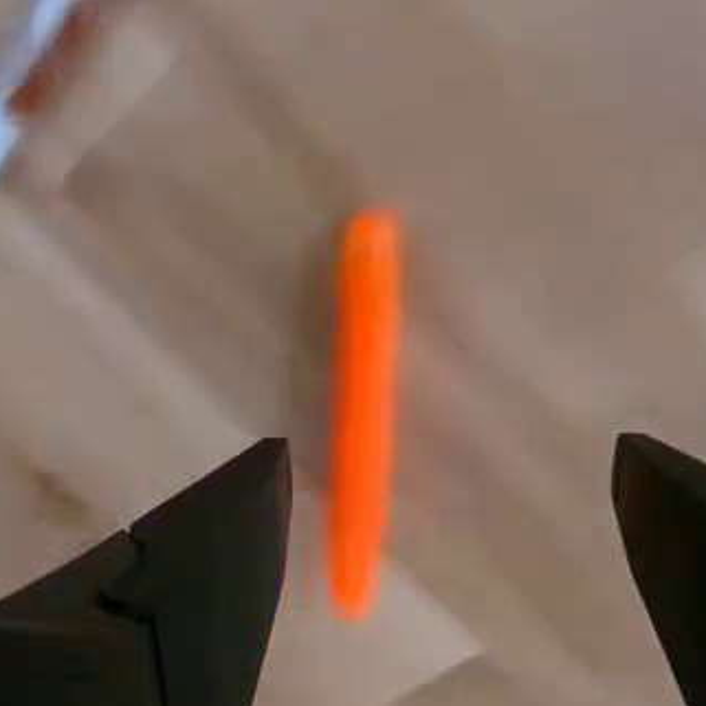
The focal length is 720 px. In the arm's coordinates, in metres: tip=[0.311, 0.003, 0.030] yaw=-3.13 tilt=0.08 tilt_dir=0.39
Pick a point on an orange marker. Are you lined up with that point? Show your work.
Orange marker: pixel (368, 278)
Spot straight below the gripper: (458, 340)
Gap right in the picture ≈ -0.019 m
Gap up in the picture ≈ 0.017 m
Picture right, in the arm's axes = (cos(yaw), sin(yaw)) = (cos(-3.13), sin(-3.13)) = (-1.000, -0.012)
Picture up, in the arm's axes = (-sin(yaw), cos(yaw)) = (0.012, -1.000)
Move = gap right × picture right + gap up × picture up = -0.019 × (-1.000, -0.012) + 0.017 × (0.012, -1.000) = (0.019, -0.017) m
Goal = tip + move = (0.311, 0.003) + (0.019, -0.017) = (0.330, -0.014) m
Length of the move = √(0.019² + (-0.017)²) = 0.025 m
Lined up (within 0.02 m)? 0.025 ≥ 0.02, so no
